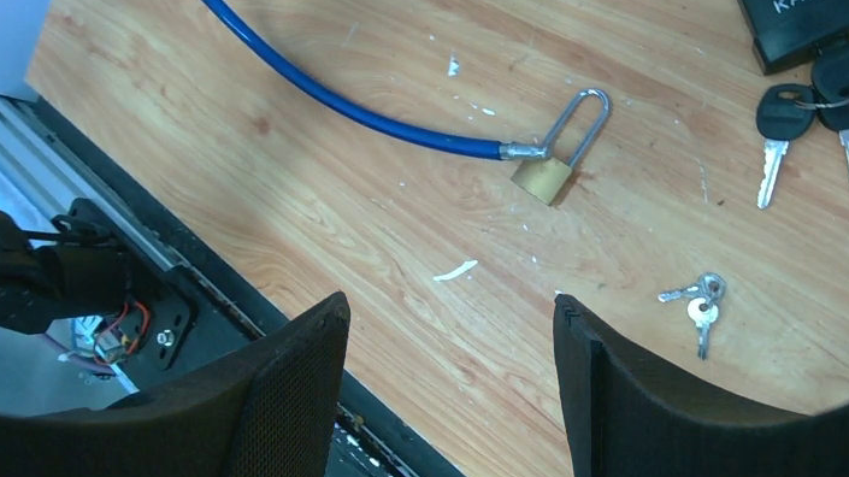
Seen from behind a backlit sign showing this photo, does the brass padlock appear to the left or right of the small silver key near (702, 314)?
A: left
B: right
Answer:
B
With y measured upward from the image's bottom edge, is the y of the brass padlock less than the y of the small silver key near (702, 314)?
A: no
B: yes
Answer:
A
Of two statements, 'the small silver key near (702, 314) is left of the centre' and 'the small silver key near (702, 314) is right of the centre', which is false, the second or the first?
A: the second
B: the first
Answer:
B
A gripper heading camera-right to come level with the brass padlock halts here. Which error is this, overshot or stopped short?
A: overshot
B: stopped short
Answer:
B
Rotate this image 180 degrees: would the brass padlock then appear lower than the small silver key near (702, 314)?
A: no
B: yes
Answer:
B
